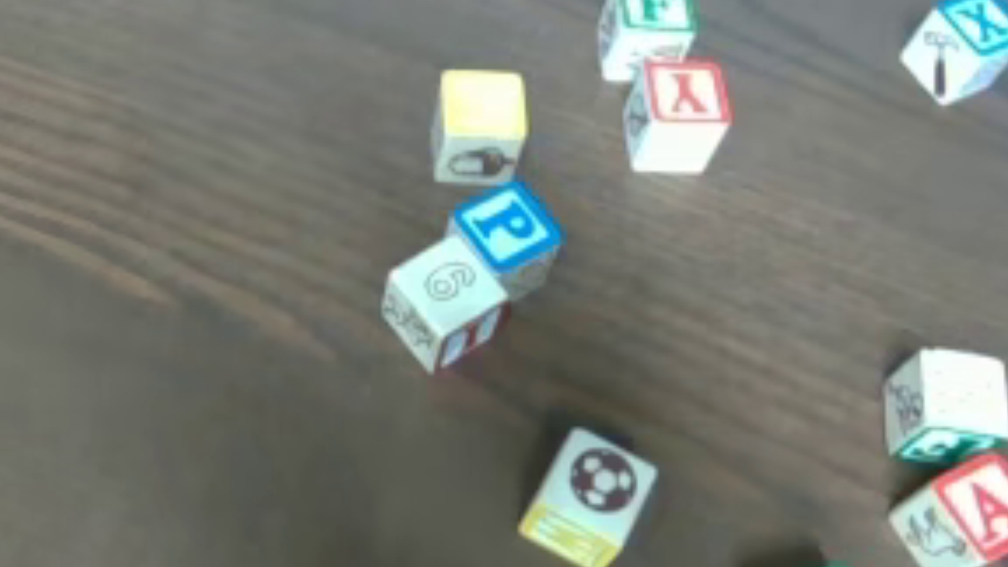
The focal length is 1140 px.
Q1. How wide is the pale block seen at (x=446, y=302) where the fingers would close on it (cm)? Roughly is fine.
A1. My estimate is 4 cm.

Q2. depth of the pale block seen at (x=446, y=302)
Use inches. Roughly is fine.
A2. 15 in or so.

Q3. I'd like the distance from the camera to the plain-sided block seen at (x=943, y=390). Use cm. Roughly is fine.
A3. Roughly 38 cm.

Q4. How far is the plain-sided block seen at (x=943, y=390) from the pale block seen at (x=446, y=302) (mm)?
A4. Roughly 171 mm in a straight line.

